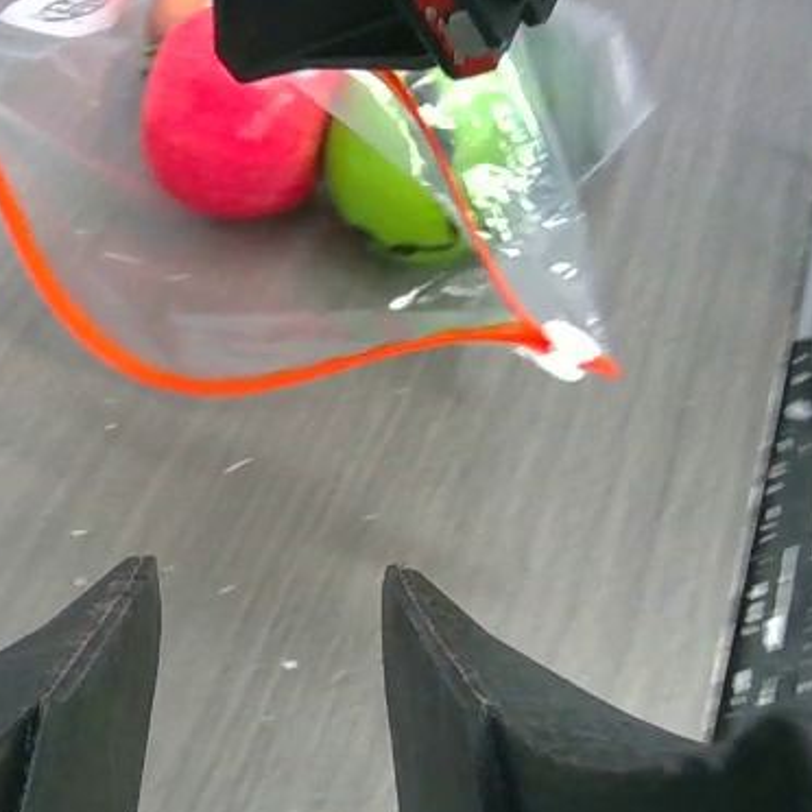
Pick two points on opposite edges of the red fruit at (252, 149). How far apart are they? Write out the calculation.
True size ≈ 7.3 cm
Opposite edges: (152, 72), (309, 193)
Size in pixels = √((309 - 152)² + (193 - 72)²) = 198 px
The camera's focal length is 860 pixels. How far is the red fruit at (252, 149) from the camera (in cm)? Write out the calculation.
Distance from the camera = focal length · true size / size in pixels = 860 · 7.3 / 198 = 31.7 cm
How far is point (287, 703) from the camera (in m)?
0.268
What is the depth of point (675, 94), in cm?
42.7
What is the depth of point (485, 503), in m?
0.305
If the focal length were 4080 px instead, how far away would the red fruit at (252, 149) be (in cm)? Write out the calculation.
Distance from the camera = focal length · true size / size in pixels = 4080 · 7.3 / 198 = 150.4 cm
